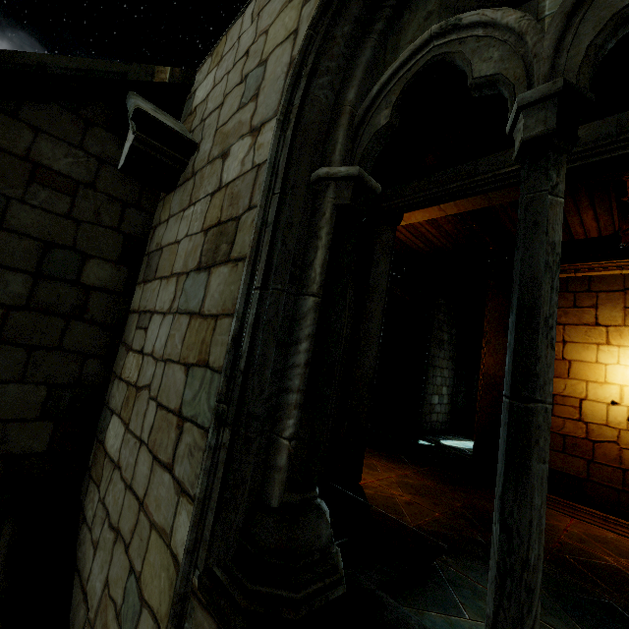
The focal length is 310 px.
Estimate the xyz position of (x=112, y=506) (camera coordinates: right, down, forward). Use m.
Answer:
(-1.71, 1.63, 2.66)

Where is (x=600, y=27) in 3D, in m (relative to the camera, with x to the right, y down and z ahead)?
(1.03, -1.03, 1.13)

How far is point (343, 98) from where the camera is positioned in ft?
6.32

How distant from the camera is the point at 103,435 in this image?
3.34 metres

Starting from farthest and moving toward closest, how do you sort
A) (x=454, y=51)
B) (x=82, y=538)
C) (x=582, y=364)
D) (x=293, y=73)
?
1. (x=582, y=364)
2. (x=82, y=538)
3. (x=293, y=73)
4. (x=454, y=51)

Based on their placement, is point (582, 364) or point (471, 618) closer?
point (471, 618)

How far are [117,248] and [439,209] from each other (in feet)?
15.5

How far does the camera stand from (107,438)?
10.5 feet

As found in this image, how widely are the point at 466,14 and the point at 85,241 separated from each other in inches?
151

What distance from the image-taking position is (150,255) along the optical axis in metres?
3.64

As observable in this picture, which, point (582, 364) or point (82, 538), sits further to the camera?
point (582, 364)

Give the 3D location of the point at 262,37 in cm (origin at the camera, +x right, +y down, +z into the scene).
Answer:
(-44, -237, 270)

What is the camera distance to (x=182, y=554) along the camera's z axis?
174 cm

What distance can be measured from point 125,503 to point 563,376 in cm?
746

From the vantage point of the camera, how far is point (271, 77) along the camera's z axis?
2369 mm

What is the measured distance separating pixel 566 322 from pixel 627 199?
2715 mm

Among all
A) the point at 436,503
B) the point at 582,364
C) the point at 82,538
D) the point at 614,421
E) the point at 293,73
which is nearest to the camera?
the point at 293,73

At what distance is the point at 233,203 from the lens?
234cm

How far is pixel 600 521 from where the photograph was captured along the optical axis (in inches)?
210

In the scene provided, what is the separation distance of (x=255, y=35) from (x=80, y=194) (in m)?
2.41

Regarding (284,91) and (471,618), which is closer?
(284,91)

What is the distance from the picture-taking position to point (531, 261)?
43.4 inches

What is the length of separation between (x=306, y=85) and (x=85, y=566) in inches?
167
